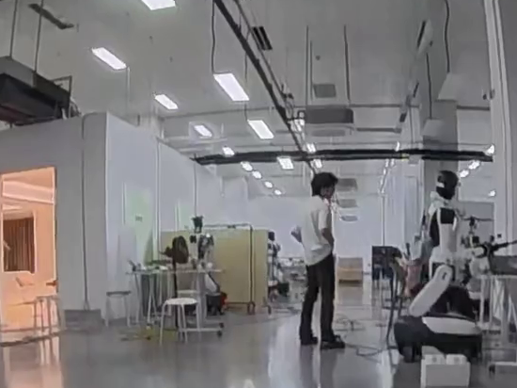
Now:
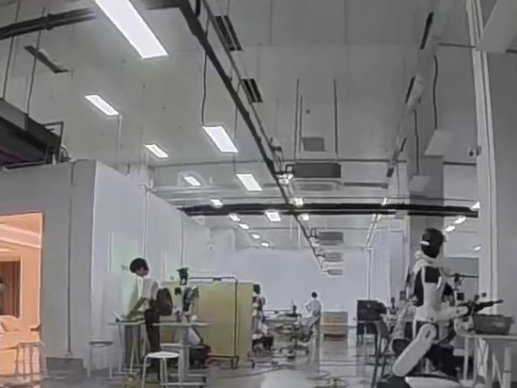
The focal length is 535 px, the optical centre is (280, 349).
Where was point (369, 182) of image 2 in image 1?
[382, 127]
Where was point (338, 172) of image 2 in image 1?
[351, 118]
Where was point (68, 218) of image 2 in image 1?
[80, 172]
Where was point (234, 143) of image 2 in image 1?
[245, 91]
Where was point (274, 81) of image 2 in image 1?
[284, 28]
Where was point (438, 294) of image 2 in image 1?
[454, 235]
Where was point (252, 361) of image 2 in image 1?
[268, 306]
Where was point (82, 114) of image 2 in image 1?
[90, 68]
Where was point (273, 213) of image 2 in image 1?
[285, 160]
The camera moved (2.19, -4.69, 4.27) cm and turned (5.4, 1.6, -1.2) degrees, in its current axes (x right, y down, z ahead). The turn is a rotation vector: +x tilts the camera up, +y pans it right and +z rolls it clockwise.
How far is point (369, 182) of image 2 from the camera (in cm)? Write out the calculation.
In image 1: (382, 127)
Lens distortion: too large to triangulate
Depth ≈ 791.2 cm
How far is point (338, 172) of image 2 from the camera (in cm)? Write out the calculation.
In image 1: (351, 118)
Lens distortion: too large to triangulate
Depth ≈ 790.3 cm
